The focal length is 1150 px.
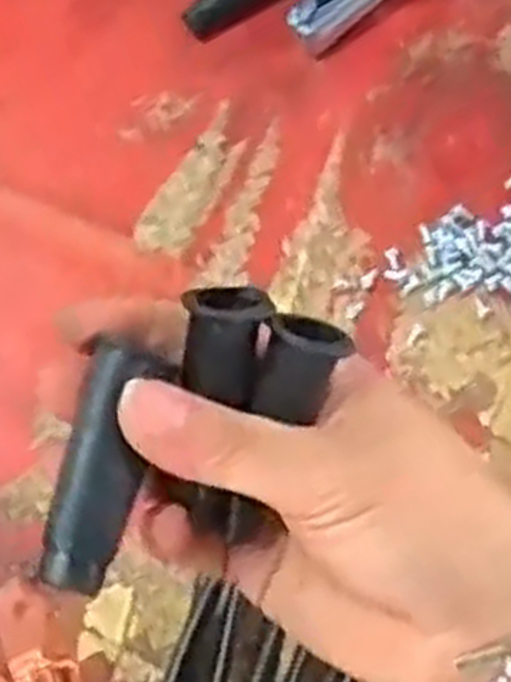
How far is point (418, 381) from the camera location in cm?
57.5

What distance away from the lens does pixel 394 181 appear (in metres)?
0.608

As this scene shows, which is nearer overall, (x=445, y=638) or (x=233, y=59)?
(x=445, y=638)

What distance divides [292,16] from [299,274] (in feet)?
0.459

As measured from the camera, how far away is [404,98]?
2.042ft

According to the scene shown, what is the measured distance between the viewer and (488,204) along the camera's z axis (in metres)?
0.602

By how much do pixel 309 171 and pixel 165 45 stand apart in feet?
0.346

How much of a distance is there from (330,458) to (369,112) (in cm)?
37.0

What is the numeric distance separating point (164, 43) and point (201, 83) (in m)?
0.031

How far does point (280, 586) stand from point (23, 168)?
1.176 feet

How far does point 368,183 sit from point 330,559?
1.167 ft

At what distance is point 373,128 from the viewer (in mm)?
615

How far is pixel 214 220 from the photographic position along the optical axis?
59.3cm

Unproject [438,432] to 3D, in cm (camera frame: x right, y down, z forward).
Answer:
(4.7, 2.4, 29.8)

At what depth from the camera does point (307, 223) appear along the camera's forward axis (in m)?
0.595

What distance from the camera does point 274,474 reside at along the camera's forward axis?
277 mm

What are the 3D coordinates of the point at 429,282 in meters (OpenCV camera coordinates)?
(0.087, -0.030, 0.585)

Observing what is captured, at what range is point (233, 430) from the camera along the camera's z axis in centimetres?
27.4

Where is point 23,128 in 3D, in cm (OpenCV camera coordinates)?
(-12.5, -11.4, 61.0)
